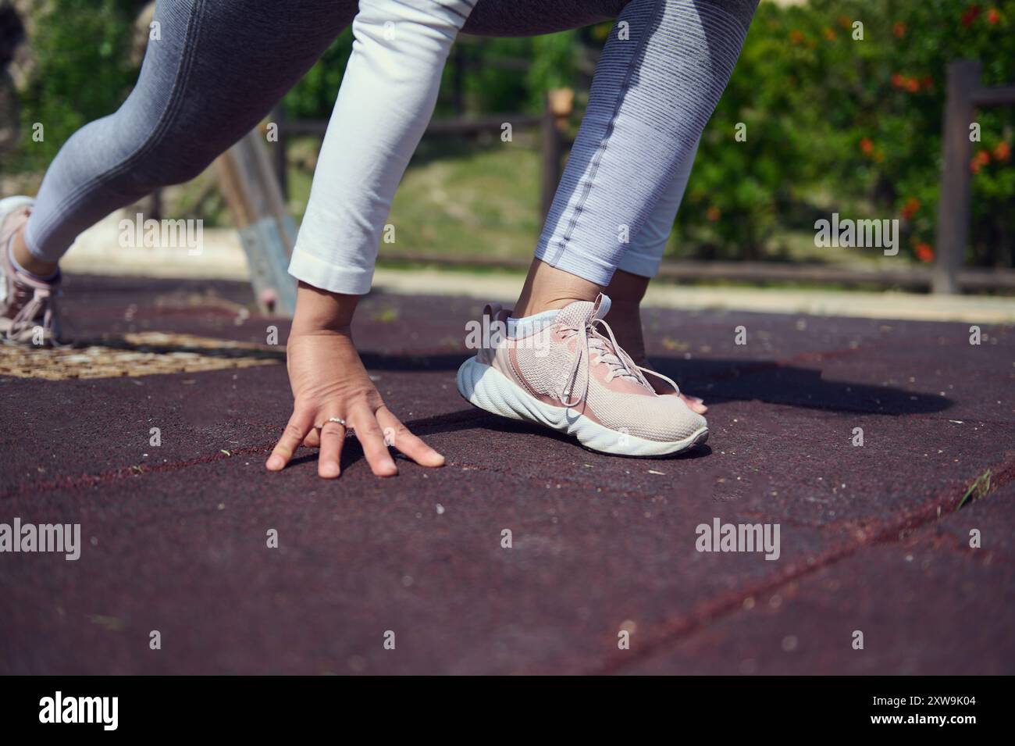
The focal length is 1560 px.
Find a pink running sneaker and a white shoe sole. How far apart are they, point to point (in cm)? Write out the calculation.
Pink running sneaker: at (578, 383), depth ≈ 154.0 cm
White shoe sole: at (557, 418), depth ≈ 155.6 cm
Offset in the image plane ≈ 4.0 cm
Depth offset = 155.6 - 154.0 = 1.6 cm
Distance = √(offset in the image plane² + depth offset²) = √(4.0² + 1.6²) = 4.3 cm
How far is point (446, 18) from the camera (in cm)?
143.3
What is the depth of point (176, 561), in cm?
120.2
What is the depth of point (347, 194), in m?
1.454
